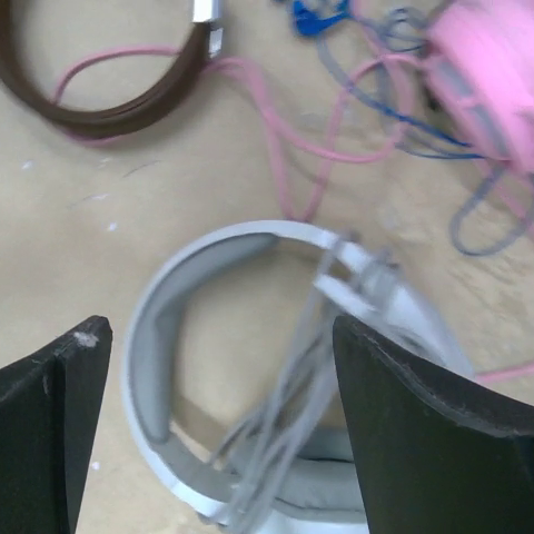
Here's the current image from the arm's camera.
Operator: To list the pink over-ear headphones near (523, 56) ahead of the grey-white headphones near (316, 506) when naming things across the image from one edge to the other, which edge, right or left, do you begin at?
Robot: right
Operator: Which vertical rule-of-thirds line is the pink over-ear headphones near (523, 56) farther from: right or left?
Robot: left
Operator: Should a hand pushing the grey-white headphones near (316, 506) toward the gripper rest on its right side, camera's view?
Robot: yes
